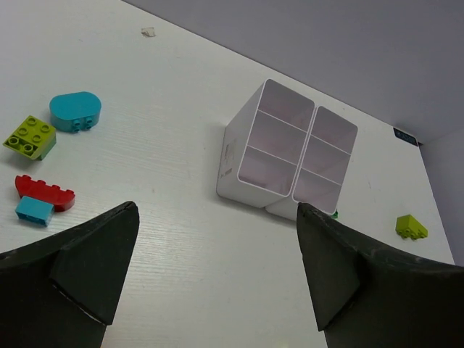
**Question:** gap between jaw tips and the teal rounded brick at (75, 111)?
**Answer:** About 31.3 cm

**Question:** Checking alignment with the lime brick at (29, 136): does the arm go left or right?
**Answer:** Left

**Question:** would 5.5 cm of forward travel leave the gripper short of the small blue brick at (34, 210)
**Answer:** Yes

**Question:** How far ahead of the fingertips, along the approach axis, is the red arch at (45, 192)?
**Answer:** About 10.7 cm

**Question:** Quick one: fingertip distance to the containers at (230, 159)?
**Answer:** About 29.6 cm

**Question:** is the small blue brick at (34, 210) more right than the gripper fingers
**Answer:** No

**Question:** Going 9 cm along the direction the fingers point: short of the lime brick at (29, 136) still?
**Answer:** Yes

